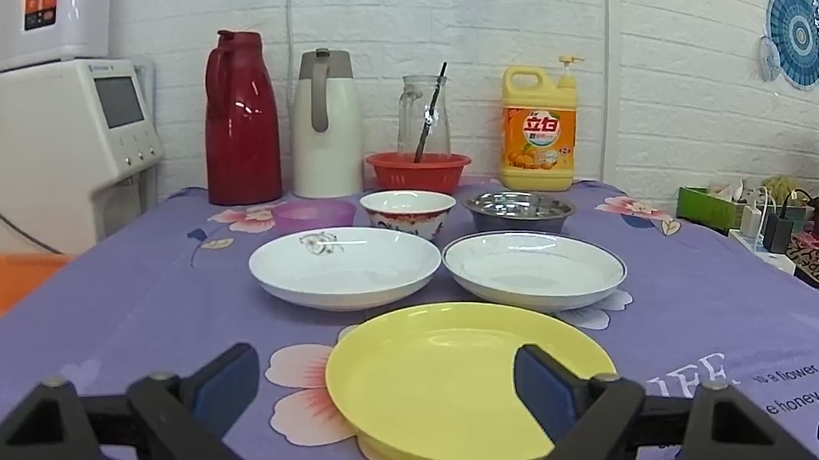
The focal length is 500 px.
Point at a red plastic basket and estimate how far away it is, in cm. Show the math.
Location: (417, 170)
Endpoints: (372, 168), (461, 174)
Size in the image = sqrt((461 - 372)**2 + (174 - 168)**2) = 89 px
True size ~ 15.1 cm
Distance = focal length * true size / size in the image = 500 * 15.1 / 89 = 84.8 cm
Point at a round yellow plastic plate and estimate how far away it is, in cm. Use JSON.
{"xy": [450, 382], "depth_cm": 31.2}
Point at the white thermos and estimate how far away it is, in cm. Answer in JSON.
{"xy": [325, 126], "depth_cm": 77.7}
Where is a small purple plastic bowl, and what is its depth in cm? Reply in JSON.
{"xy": [315, 216], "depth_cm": 58.7}
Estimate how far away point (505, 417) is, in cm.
27.4
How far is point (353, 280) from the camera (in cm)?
47.0
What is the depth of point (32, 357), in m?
0.299
